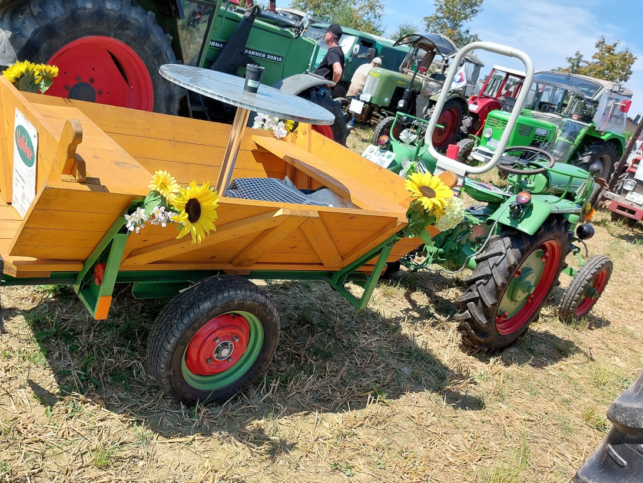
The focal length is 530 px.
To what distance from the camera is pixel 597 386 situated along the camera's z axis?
4.01m

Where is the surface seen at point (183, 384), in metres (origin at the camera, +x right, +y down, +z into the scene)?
(-0.68, 0.70, 2.61)

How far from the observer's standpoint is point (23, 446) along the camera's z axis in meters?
2.24

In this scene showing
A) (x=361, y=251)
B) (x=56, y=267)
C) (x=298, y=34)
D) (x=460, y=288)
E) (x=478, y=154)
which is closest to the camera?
(x=56, y=267)

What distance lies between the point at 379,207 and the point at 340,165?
2.72 ft

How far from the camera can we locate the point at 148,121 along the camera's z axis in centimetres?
334

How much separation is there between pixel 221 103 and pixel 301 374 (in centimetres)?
359

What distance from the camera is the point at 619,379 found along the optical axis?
417 cm

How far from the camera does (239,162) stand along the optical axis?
3.88m

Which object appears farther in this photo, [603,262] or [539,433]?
[603,262]

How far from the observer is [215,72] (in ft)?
9.89

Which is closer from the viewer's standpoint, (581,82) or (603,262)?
(603,262)

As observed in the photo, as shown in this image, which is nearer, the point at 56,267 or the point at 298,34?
the point at 56,267

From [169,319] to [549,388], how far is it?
2.81 m

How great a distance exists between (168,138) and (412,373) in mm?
2242

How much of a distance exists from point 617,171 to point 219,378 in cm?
896

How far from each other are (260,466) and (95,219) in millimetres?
1341

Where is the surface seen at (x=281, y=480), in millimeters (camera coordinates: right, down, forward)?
(-185, 1094, 2436)

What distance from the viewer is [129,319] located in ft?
10.3

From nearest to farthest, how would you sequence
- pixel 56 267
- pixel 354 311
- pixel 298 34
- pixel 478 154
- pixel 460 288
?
pixel 56 267 < pixel 354 311 < pixel 460 288 < pixel 298 34 < pixel 478 154

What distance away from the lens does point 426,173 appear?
9.92 ft

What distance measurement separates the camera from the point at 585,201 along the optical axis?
4.63m

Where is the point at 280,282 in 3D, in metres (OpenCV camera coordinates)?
(-0.32, 0.32, 4.19)
